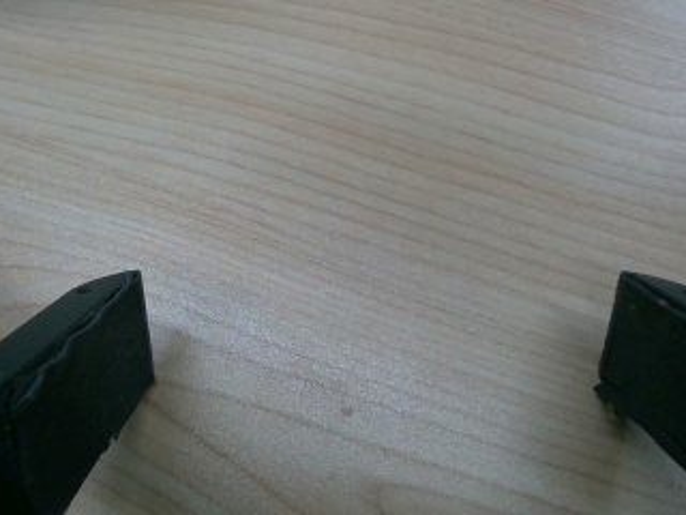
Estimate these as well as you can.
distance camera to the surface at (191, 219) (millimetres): 111
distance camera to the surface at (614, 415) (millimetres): 92
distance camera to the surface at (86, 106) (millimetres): 127
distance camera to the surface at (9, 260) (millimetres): 106
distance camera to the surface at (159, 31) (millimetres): 141
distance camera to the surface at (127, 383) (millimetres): 75
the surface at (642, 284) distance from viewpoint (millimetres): 75
